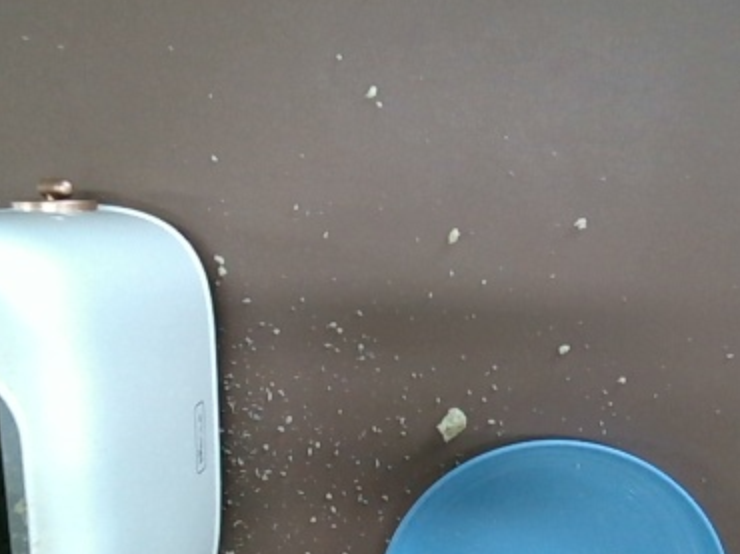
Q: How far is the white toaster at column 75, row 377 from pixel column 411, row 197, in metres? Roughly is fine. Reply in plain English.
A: Between the white toaster at column 75, row 377 and pixel column 411, row 197, the distance is 0.20 m.
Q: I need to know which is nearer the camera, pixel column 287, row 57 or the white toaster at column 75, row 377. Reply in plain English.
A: Of pixel column 287, row 57 and the white toaster at column 75, row 377, the shallower in depth is the white toaster at column 75, row 377.
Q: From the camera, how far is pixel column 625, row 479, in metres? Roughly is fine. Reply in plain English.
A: The depth of pixel column 625, row 479 is 0.41 m.
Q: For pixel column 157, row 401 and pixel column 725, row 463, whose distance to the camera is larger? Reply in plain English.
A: From the camera's viewpoint, the farther of pixel column 157, row 401 and pixel column 725, row 463 is pixel column 725, row 463.
